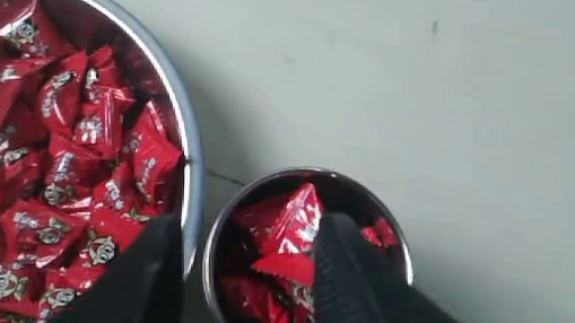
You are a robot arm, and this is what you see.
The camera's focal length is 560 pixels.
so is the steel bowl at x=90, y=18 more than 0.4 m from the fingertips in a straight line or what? no
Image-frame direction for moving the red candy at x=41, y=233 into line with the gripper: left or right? right
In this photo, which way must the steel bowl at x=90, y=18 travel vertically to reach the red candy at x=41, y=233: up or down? down
